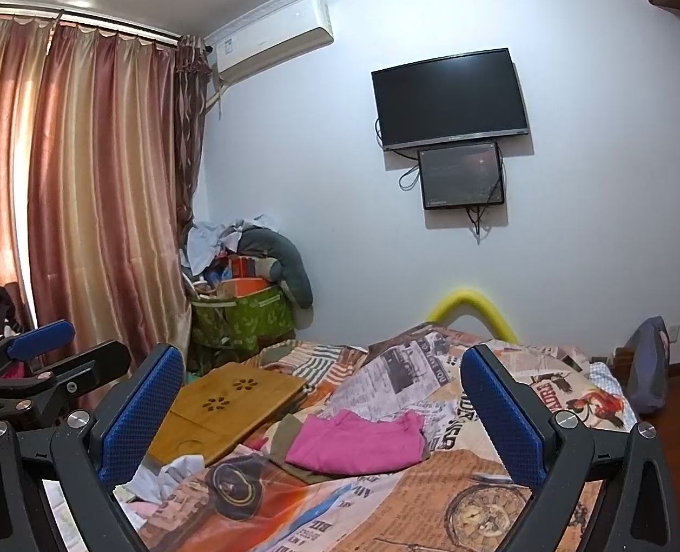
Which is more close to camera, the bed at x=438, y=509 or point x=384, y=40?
Of the bed at x=438, y=509 and point x=384, y=40, nearest the camera position is the bed at x=438, y=509.
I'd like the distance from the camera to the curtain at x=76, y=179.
The camera depth at the curtain at x=76, y=179 is 1.31m.
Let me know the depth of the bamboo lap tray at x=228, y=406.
The depth of the bamboo lap tray at x=228, y=406 is 0.86m.
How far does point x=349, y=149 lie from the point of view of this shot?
Point x=349, y=149 appears at a camera distance of 1.74m.
